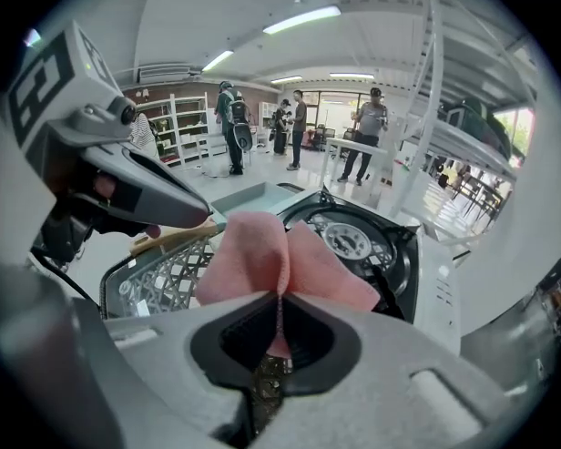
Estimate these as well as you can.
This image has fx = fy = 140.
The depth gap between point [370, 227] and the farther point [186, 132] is 282 centimetres.
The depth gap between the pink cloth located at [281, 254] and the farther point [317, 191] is 16 centimetres.
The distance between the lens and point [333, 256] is 12 centimetres.
